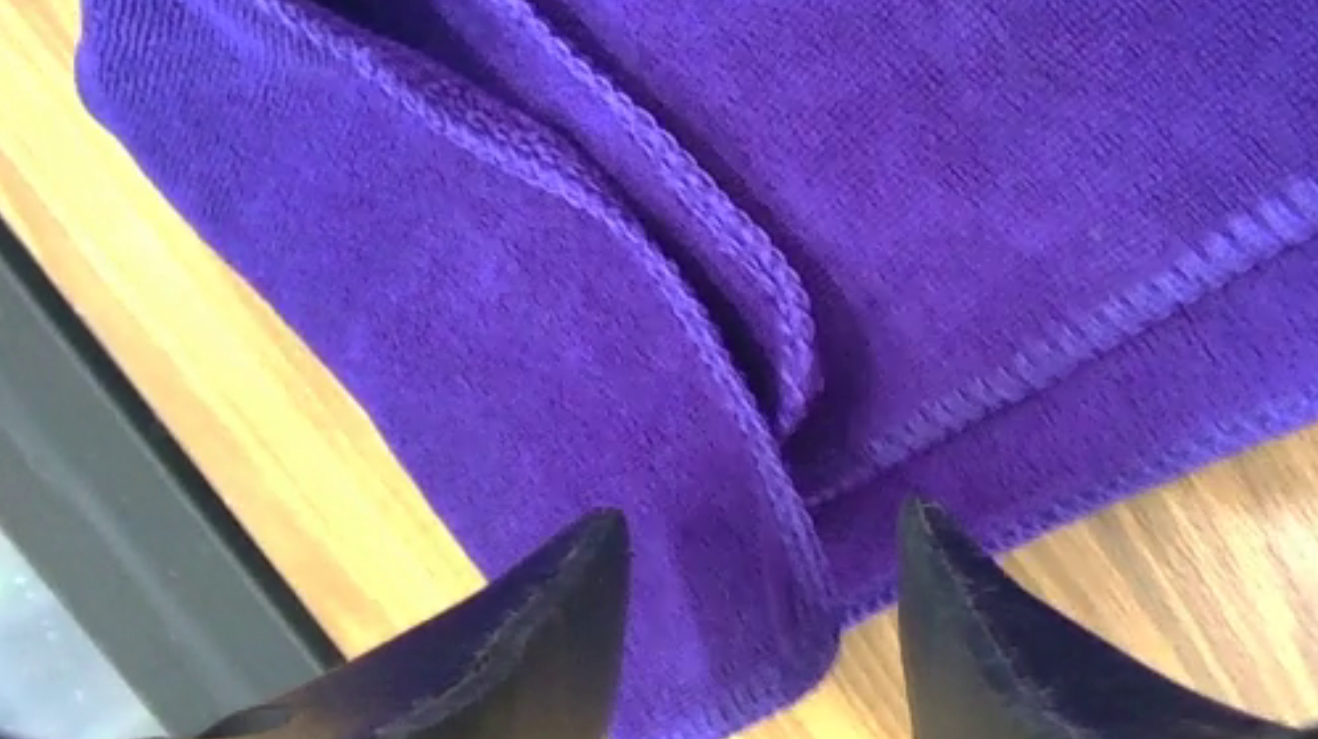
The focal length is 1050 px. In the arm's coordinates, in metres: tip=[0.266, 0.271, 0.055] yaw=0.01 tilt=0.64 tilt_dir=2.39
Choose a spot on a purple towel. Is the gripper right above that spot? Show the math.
Purple towel: pixel (748, 151)
Spot straight below the gripper: (772, 519)
Error right in the image: about -0.010 m
Error up in the image: about 0.049 m
Image right, in the arm's axes = (cos(yaw), sin(yaw)) = (cos(0.01), sin(0.01)) = (1.000, 0.010)
Image up, in the arm's axes = (-sin(yaw), cos(yaw)) = (-0.010, 1.000)
Move = error right * image right + error up * image up = -0.010 * (1.000, 0.010) + 0.049 * (-0.010, 1.000) = (-0.010, 0.049) m
New position = tip + move = (0.266, 0.271) + (-0.010, 0.049) = (0.256, 0.320) m
Distance to move = sqrt((-0.010)^2 + 0.049^2) = 0.050 m
Lined up (within 0.02 m)? 0.050 >= 0.02, so no
